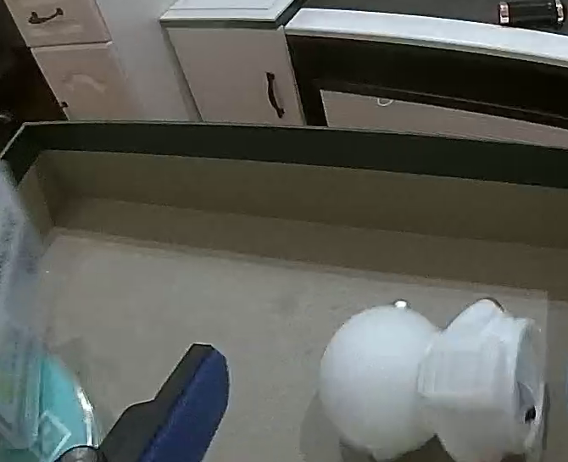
Q: How far is the spot at (x=309, y=96) from the spot at (x=191, y=388)? [centimeters]
A: About 101.5 cm, straight-line.
Q: Need depth of the spot at (x=217, y=144) from the camera. [centimeters]
A: 21.4 cm.
Q: In terms of depth, which comes first from the camera: the spot at (x=309, y=96) or the spot at (x=116, y=197)?
A: The spot at (x=116, y=197) is closest.
Q: Is the spot at (x=191, y=388) further back in the scene than the spot at (x=316, y=25)? (yes/no)
A: No
Q: Distance of the spot at (x=255, y=55) from the lens? [centimeters]
A: Somewhere near 103.2 cm.
Q: What's the distance from my viewpoint to the spot at (x=114, y=270)? [centimeters]
A: The camera is 24.4 cm from the spot at (x=114, y=270).
